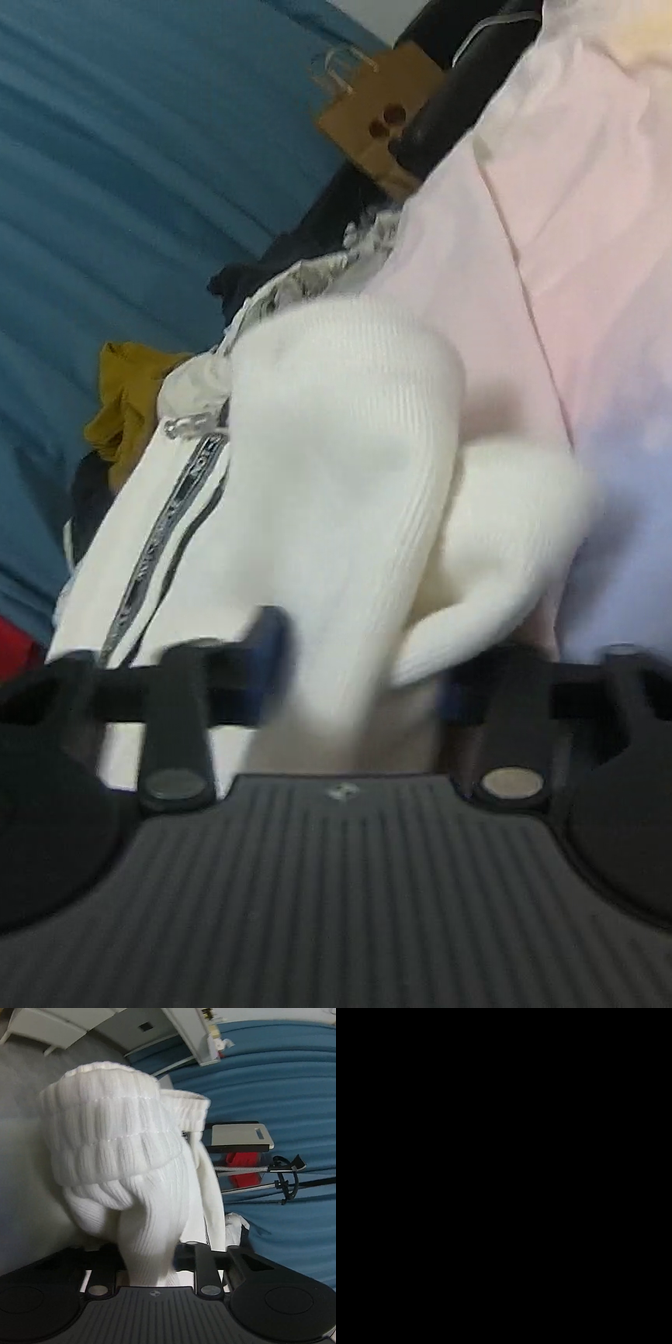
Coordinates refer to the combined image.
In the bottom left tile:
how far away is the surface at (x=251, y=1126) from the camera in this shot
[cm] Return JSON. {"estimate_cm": 122.4}
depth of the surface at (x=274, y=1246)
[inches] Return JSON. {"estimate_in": 57.3}
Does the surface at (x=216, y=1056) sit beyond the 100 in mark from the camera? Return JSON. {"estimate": false}
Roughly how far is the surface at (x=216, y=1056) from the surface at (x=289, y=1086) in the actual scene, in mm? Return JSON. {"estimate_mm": 728}
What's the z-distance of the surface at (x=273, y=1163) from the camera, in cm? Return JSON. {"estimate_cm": 133.0}
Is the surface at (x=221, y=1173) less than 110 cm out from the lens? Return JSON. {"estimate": false}
